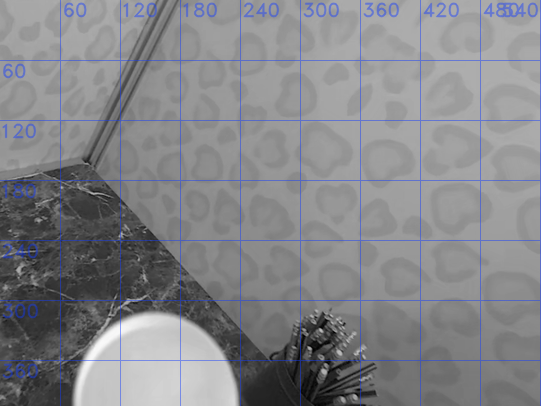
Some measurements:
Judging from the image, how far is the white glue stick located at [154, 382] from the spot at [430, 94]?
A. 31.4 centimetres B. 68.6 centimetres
B
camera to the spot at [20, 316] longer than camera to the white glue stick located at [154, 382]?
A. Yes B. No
A
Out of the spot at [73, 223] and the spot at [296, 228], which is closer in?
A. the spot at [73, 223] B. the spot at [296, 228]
A
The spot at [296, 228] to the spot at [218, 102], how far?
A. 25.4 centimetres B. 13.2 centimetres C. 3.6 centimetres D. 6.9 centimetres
A
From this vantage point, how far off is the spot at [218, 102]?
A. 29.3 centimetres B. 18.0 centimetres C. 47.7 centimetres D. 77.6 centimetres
D
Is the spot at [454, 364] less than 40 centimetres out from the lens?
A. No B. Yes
A
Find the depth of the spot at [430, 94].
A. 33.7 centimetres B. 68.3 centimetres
B
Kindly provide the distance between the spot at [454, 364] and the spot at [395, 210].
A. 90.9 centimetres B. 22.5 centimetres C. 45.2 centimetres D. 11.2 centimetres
B
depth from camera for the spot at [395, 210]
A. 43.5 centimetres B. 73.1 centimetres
B
